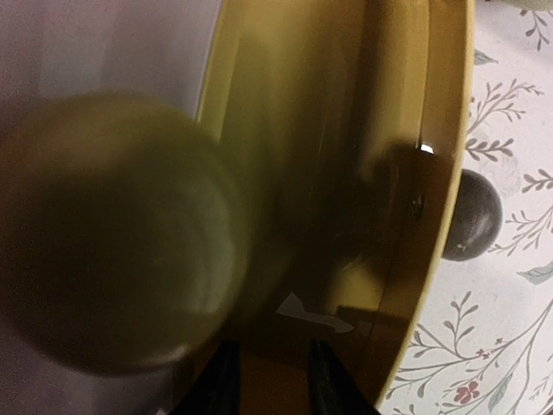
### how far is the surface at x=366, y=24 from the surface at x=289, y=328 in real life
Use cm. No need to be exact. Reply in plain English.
The segment joining the surface at x=289, y=328 and the surface at x=366, y=24 has a length of 14 centimetres.

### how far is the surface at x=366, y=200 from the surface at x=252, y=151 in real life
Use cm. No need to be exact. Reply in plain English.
The segment joining the surface at x=252, y=151 and the surface at x=366, y=200 has a length of 5 centimetres.

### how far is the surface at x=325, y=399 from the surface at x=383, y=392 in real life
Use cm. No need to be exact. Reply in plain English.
The segment joining the surface at x=383, y=392 and the surface at x=325, y=399 has a length of 2 centimetres.

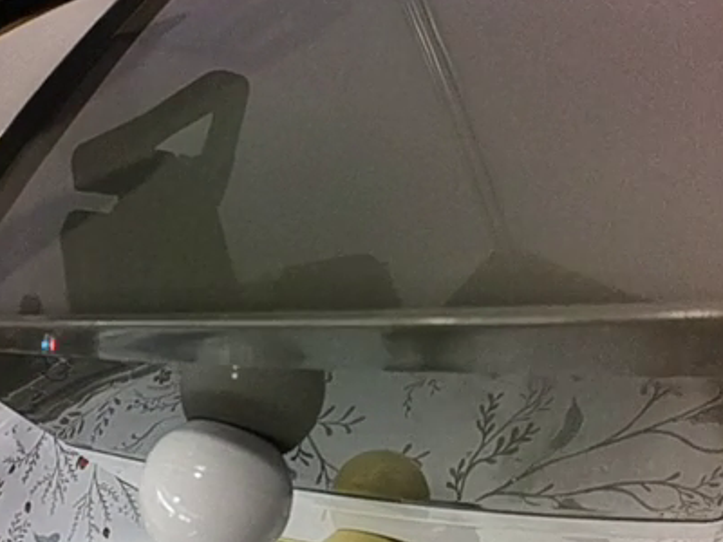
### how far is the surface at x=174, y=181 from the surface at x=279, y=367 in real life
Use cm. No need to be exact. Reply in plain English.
The segment joining the surface at x=279, y=367 and the surface at x=174, y=181 has a length of 6 centimetres.

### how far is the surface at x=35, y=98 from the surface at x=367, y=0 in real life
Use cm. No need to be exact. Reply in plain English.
The segment joining the surface at x=367, y=0 and the surface at x=35, y=98 has a length of 11 centimetres.

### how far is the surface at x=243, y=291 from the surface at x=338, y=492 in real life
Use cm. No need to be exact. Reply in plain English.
The segment joining the surface at x=338, y=492 and the surface at x=243, y=291 has a length of 6 centimetres.

